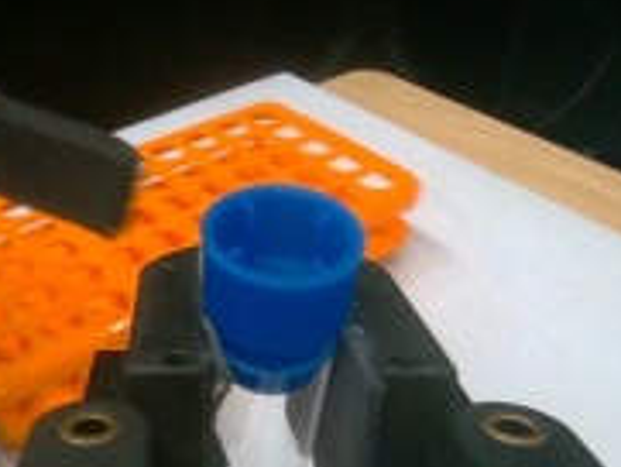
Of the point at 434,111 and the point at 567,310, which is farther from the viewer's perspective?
the point at 434,111

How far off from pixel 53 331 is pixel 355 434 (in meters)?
0.235

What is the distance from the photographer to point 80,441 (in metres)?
0.064

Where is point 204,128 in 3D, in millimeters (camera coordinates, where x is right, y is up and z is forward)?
(-62, 60, 427)

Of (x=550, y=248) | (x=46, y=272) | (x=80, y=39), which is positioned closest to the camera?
(x=46, y=272)

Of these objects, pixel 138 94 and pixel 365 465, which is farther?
pixel 138 94

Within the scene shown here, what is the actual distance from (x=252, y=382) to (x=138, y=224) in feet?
0.912

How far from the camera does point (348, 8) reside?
161.2cm

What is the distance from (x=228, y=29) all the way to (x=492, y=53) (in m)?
0.526

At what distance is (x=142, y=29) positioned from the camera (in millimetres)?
1229

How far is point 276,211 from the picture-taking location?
0.081m

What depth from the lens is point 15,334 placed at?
0.914ft

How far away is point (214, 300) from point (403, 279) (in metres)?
0.331

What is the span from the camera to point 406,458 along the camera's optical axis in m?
0.076

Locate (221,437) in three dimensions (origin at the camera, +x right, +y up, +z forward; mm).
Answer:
(-10, -23, 82)

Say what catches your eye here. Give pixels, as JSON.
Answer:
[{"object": "blue cap", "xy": [283, 272]}]

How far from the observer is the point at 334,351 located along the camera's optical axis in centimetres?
8.3

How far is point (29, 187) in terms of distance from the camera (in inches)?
7.21
